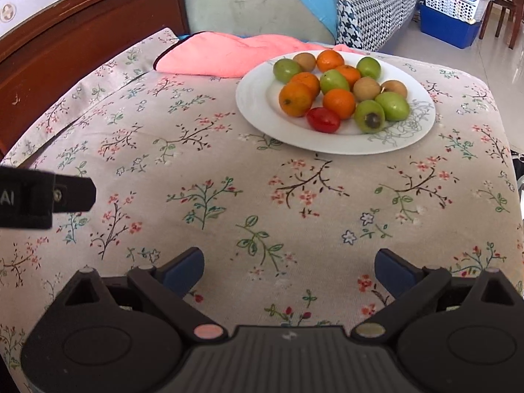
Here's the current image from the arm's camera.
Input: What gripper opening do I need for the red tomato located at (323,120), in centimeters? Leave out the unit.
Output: 2.0
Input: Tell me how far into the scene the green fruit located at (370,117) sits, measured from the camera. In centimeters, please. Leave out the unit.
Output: 21.1
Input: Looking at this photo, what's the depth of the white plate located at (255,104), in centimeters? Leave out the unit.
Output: 25.5
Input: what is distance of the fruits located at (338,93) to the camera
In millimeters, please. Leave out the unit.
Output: 230
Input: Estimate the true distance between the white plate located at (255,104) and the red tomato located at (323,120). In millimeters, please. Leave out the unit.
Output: 72
